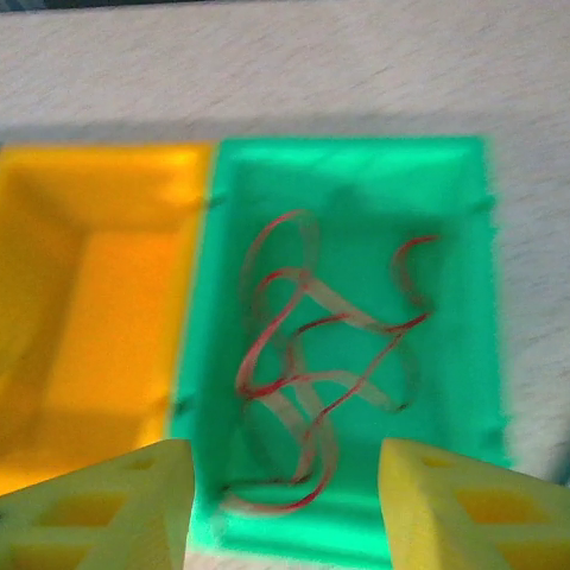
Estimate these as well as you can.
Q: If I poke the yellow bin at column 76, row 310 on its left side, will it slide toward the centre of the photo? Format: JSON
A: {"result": "yes"}
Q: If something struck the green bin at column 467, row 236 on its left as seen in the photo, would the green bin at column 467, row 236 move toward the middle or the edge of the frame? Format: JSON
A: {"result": "the edge"}
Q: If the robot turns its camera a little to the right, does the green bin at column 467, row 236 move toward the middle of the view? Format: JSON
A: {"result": "yes"}
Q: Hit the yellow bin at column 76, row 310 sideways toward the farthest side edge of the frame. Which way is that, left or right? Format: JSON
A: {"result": "right"}
